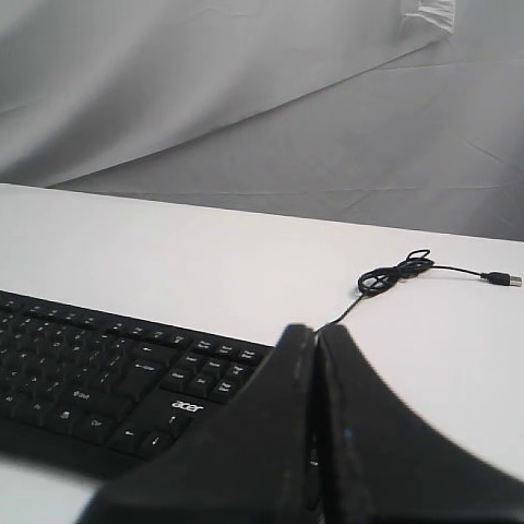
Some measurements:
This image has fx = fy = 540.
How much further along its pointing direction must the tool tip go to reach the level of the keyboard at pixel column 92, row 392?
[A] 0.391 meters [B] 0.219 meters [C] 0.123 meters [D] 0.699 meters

B

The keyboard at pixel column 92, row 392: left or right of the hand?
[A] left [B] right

A

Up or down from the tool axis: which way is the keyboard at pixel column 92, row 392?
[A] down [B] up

A

